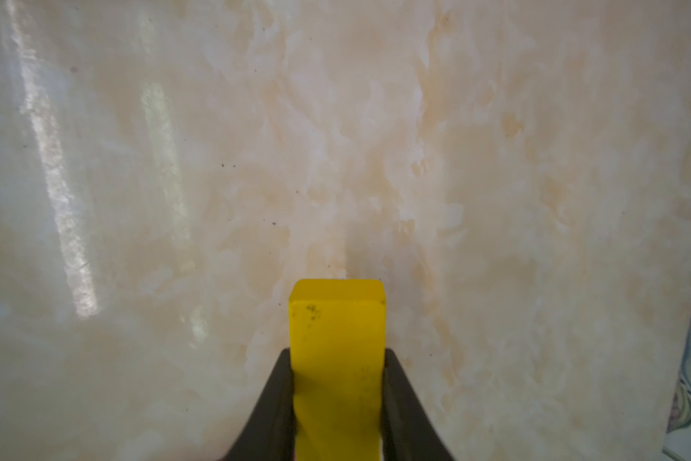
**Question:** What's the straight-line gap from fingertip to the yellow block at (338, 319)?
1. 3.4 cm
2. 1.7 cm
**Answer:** 1. 3.4 cm

